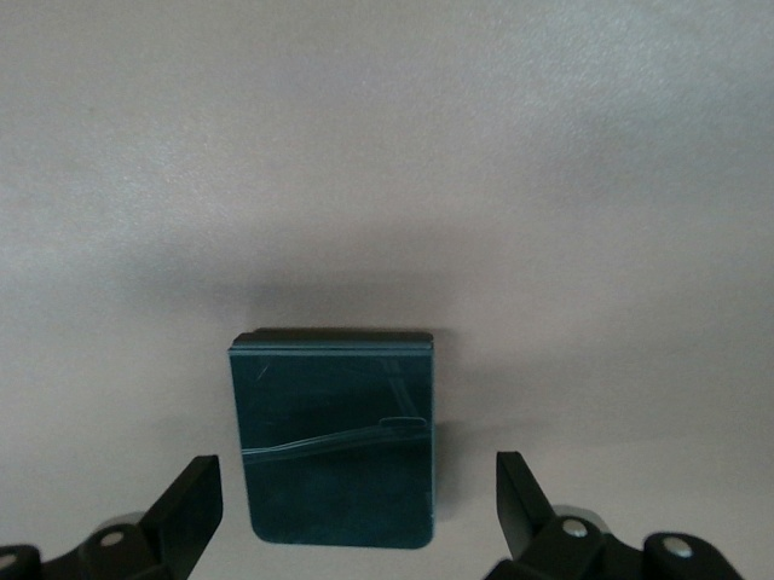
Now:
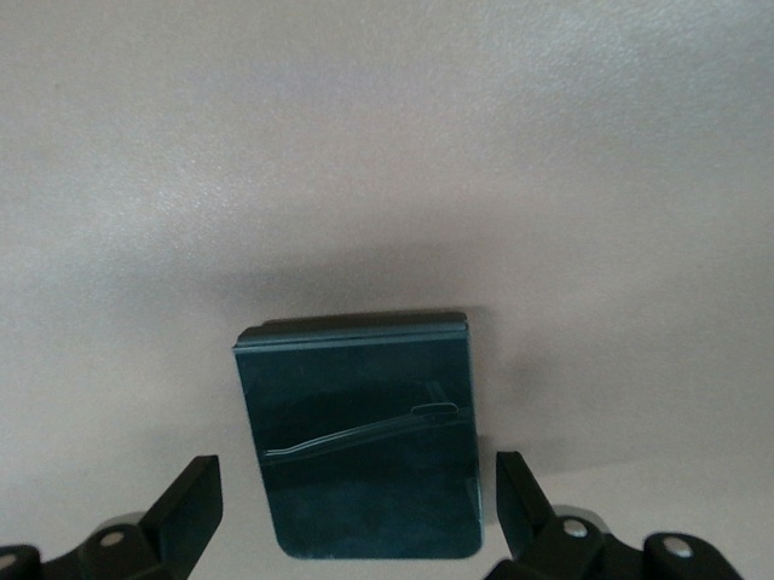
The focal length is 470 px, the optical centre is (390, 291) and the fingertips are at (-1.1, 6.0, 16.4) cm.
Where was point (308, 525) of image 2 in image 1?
[281, 512]
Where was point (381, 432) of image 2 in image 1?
[354, 440]
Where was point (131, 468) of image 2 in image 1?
[120, 453]
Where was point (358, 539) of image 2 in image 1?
[324, 527]
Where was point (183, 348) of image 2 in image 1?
[180, 347]
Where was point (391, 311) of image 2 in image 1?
[368, 327]
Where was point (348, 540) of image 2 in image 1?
[316, 528]
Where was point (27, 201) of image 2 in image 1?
[51, 205]
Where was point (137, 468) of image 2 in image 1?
[125, 453]
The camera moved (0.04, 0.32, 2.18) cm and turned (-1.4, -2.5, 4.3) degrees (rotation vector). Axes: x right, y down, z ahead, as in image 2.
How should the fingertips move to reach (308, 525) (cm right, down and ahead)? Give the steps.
In image 1: (281, 512)
Lens distortion: small
Without the rotation = (281, 512) rotated by (1.4, 2.5, -4.3) degrees = (320, 503)
Parallax in y = 503 - 525 = -22 px
Pixels from centre = 503 - 291 = 212 px
Depth = (focal length * move down - pixels from centre * move ahead) / parallax = (470 * 0.32 - 212 * 2.18) / (-22) = (150.4 - 462.16) / (-22) = -311.76 / (-22) = 14.2 cm
Right of the camera = (x - centre x) * depth / focal length = (308 - 390) * 14.2 / 470 = -2.5 cm
Down from the camera = (y - centre y) * depth / focal length = (525 - 291) * 14.2 / 470 = 7.1 cm
Offset = (right, down, depth) - fingertips = (-2.5, 7.1, 14.2) - (-1.1, 6.0, 16.4) = (-1.4, 1.1, -2.2) cm
Between the fingers? yes
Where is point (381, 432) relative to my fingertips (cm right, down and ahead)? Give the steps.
In image 1: (354, 440)
Lens distortion: small, but the parallax is too slight for a reliable depth
Depth ~ 13.3 cm
Right of the camera = (x - centre x) * depth / focal length = (381 - 390) * 13.3 / 470 = -0.3 cm
Down from the camera = (y - centre y) * depth / focal length = (432 - 291) * 13.3 / 470 = 4.0 cm
Offset = (right, down, depth) - fingertips = (-0.3, 4.0, 13.3) - (-1.1, 6.0, 16.4) = (0.8, -2.0, -3.1) cm
Between the fingers? no
